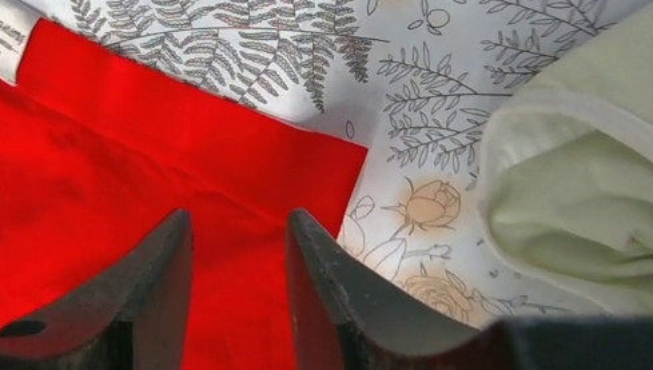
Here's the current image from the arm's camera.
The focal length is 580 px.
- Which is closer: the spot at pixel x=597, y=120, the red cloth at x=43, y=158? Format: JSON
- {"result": "spot at pixel x=597, y=120"}
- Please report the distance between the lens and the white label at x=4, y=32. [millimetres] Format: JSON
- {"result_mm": 242}
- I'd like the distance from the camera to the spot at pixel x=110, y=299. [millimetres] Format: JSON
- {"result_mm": 85}
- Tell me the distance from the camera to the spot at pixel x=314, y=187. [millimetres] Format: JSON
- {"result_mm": 220}
